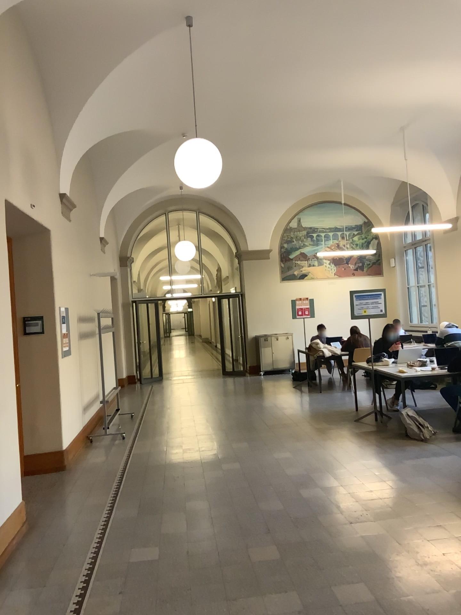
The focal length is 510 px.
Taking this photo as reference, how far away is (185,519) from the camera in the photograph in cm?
399

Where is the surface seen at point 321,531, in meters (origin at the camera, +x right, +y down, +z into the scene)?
(0.65, 1.62, 3.61)

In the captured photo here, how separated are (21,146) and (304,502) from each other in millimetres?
3930

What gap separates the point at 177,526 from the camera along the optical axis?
386 centimetres

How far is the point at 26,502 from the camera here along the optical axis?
176 inches

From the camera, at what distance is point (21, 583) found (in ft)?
10.4

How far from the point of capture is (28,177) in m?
4.75

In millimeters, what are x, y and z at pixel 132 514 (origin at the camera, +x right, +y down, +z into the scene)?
(-787, 1723, 4133)

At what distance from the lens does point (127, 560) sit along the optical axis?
3.38 meters

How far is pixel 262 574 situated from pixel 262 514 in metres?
0.89

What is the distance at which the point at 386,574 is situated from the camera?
3006 mm

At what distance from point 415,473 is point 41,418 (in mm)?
3588

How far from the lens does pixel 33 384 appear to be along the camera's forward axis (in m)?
4.89

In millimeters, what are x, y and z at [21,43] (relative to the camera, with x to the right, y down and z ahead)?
(-1990, -2464, 4895)

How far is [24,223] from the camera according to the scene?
4.78 meters
